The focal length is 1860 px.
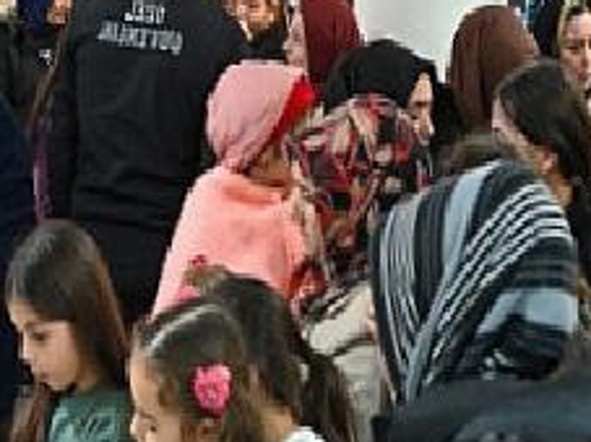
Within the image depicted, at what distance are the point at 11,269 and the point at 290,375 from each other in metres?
0.75

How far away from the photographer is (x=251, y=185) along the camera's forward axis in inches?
141

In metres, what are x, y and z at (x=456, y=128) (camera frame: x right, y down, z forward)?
(0.40, -0.23, 4.57)

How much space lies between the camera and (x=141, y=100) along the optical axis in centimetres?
431

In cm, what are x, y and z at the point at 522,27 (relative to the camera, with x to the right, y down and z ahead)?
(55, -47, 448)

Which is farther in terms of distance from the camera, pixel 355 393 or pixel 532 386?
pixel 355 393

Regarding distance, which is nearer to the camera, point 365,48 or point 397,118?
point 397,118

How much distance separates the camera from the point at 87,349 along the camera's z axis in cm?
320

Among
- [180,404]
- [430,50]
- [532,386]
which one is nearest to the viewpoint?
[532,386]

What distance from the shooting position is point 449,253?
2.08 m

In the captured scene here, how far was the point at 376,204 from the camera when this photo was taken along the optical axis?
10.0 feet

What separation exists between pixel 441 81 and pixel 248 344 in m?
2.64

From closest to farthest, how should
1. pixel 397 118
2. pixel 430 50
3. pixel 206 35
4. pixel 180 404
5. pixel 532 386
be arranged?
pixel 532 386
pixel 180 404
pixel 397 118
pixel 206 35
pixel 430 50

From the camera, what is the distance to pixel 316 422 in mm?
2826

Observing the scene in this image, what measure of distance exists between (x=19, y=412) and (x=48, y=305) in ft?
0.95

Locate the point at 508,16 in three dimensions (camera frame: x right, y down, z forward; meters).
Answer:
(0.52, -0.50, 4.51)

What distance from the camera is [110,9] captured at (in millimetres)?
4368

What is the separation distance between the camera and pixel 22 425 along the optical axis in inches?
129

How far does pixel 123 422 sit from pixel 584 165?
1.03 metres

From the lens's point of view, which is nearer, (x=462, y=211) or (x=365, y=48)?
(x=462, y=211)

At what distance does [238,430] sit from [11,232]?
1189 mm

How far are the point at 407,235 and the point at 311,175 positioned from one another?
957mm

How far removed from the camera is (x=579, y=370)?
6.02 feet
